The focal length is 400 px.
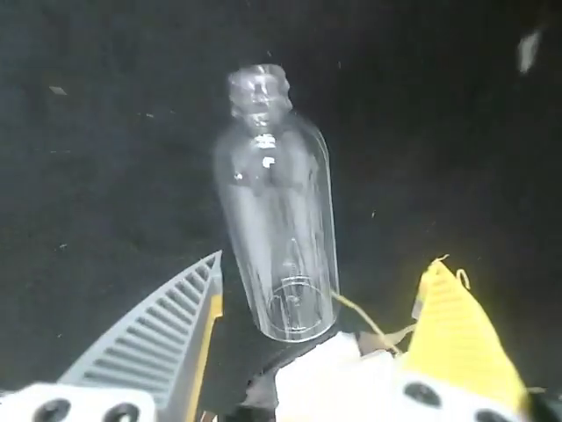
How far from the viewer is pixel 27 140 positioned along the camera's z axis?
0.156 meters

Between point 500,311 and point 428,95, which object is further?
point 500,311

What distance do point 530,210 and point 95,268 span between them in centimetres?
21.5

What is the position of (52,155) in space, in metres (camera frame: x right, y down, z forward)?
(-0.087, -0.020, 0.160)

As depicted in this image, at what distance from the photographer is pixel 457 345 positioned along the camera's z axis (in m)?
0.090

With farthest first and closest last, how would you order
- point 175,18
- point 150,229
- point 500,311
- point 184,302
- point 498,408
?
point 500,311
point 150,229
point 175,18
point 184,302
point 498,408

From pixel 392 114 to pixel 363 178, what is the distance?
3.0cm

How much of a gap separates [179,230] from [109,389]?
0.111 metres

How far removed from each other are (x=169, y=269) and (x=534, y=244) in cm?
18.9

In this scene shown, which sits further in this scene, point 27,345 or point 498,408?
point 27,345

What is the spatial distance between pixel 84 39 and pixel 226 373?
0.641 feet

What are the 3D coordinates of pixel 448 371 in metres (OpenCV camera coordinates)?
(0.036, 0.034, 0.082)

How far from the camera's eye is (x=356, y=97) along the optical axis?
0.158 m

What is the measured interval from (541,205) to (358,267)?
0.094 metres

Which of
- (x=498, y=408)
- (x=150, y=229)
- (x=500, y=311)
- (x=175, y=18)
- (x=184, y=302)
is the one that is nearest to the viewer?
(x=498, y=408)

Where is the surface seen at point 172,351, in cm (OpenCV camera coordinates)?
(-2.2, 3.2, 8.8)

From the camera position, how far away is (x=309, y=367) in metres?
0.234

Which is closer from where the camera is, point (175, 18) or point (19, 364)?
point (175, 18)

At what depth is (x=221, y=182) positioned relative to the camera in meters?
0.170

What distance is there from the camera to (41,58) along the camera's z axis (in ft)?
0.462

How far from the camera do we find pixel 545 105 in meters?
0.169

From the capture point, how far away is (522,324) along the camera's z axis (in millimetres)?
244

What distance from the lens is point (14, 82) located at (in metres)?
0.144
